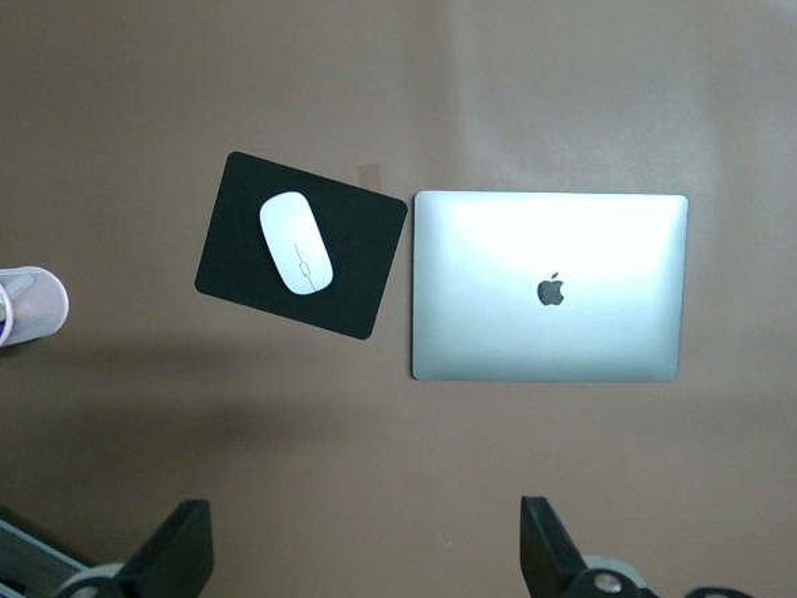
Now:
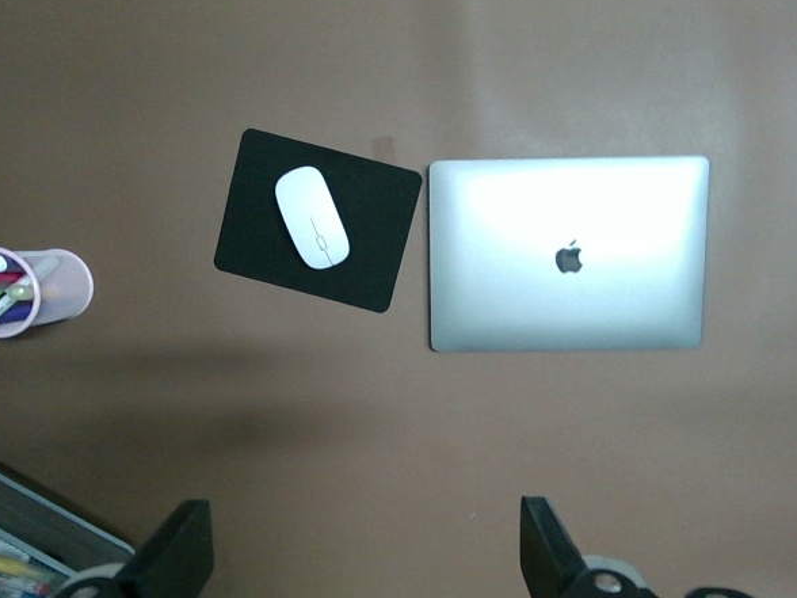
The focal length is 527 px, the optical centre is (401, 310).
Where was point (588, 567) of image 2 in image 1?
on the gripper
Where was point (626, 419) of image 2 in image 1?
[604, 450]
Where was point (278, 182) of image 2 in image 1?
[263, 206]
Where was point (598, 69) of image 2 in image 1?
[582, 106]
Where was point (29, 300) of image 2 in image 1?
[0, 321]
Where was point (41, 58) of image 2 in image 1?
[22, 73]
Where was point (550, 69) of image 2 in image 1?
[536, 104]
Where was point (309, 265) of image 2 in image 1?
[292, 290]
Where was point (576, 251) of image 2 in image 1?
[558, 284]
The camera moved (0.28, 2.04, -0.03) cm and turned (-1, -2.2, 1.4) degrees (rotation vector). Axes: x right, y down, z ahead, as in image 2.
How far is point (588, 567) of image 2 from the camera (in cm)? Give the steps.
Same point in image 1: it moves with the camera, so can't triangulate
Estimated depth: about 11.4 cm
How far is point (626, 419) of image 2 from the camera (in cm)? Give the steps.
Same point in image 1: (604, 450)
Lens distortion: small
With the camera's turn undone = (604, 450) rotated by (1, 2.2, -1.4) degrees = (630, 437)
Disparity in y = 437 - 419 = 18 px
Pixels from centre = 437 - 310 = 127 px
Depth = (focal length * move down - pixels from centre * move ahead) / disparity = (527 * 2.04 - 127 * (-0.03)) / 18 = (1075.08 - (-3.81)) / 18 = 1078.89 / 18 = 59.9 cm
